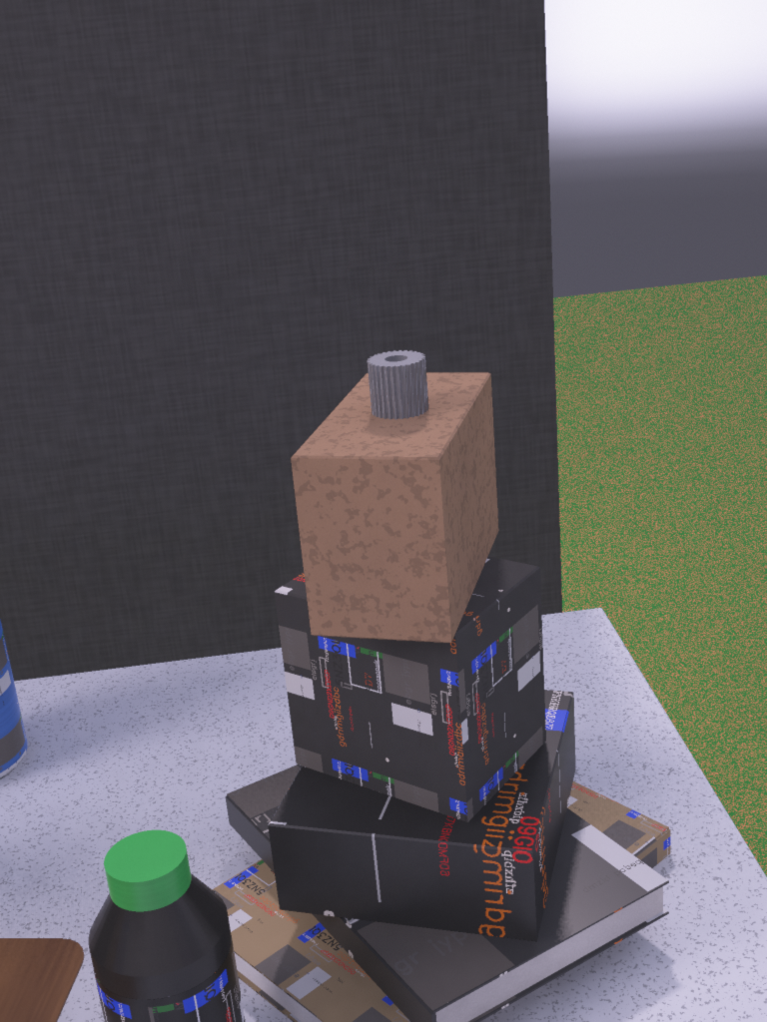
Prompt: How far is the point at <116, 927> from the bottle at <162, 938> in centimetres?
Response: 1.8

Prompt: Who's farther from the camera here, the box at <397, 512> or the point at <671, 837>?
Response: point at <671, 837>

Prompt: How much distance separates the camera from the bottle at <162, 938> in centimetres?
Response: 45.3

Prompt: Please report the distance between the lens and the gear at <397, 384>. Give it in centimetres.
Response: 48.1

